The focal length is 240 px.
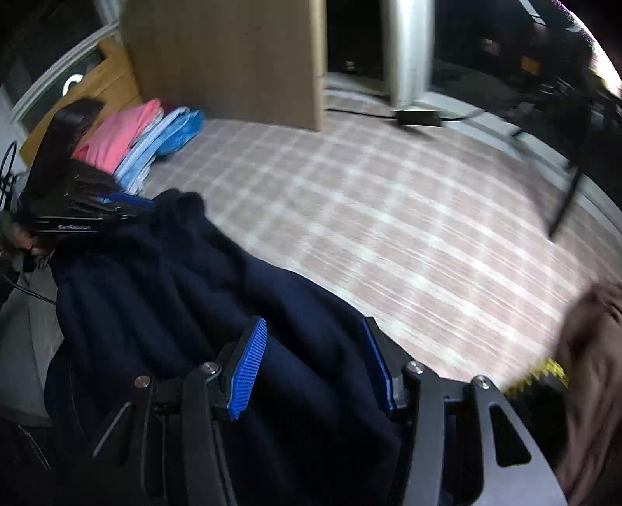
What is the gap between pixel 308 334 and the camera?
0.480ft

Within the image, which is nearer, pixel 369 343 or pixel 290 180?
pixel 369 343

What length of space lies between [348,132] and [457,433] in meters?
0.331

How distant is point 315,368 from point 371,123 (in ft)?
1.036

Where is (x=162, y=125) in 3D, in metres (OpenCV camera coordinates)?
(-0.222, -0.202, 0.265)

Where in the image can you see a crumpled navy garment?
[186, 295]

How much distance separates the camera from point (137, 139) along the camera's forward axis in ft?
0.816

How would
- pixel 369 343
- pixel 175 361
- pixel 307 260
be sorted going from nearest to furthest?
pixel 369 343 < pixel 175 361 < pixel 307 260

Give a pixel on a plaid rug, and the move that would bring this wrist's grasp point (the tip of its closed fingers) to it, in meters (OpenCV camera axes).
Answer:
(388, 217), offset (0.072, -0.078, 0.090)

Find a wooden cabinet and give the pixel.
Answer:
(225,58)

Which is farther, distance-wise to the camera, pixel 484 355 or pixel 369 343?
pixel 484 355

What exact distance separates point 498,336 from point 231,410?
0.664ft

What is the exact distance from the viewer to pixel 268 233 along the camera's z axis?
232 mm

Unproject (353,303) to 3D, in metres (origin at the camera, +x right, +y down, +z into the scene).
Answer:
(0.033, 0.033, 0.187)

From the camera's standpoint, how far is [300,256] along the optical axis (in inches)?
8.44

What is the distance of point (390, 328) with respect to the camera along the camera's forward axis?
173 millimetres

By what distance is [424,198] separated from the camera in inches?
8.79

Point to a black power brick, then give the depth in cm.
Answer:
(418, 116), 26.8 cm

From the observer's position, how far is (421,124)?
271 mm

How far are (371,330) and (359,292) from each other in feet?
0.296

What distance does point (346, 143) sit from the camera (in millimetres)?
279
